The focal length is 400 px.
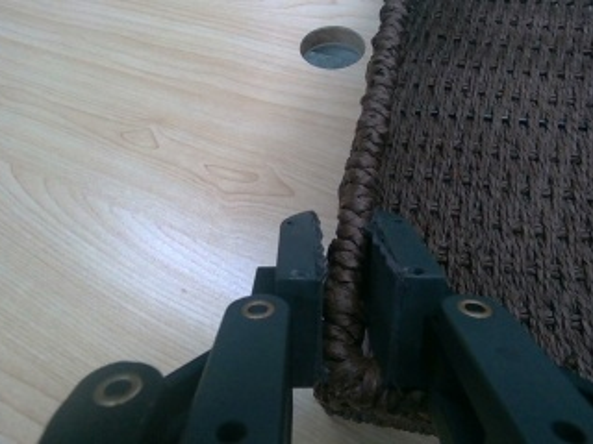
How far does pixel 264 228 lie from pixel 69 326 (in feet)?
0.377

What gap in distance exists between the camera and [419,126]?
0.219 m

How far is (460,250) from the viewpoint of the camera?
0.604ft

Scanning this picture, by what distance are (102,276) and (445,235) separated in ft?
0.602

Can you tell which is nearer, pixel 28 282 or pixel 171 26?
pixel 28 282

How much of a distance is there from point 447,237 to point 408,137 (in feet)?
0.199

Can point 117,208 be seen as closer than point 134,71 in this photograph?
Yes

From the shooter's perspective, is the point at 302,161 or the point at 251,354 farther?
the point at 302,161

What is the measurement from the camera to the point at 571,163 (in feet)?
0.667

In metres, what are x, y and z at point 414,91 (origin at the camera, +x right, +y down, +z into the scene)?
(0.068, -0.076, 0.231)

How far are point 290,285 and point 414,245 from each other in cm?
3.1

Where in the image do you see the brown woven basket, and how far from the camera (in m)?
[562, 139], 0.210 m

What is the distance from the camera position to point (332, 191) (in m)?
0.242

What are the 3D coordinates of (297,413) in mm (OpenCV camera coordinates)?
(1, 89, 185)

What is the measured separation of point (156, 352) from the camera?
0.668 ft

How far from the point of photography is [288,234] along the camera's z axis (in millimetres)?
105

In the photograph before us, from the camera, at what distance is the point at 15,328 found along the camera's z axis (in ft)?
0.706

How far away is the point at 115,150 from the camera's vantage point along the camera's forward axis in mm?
270
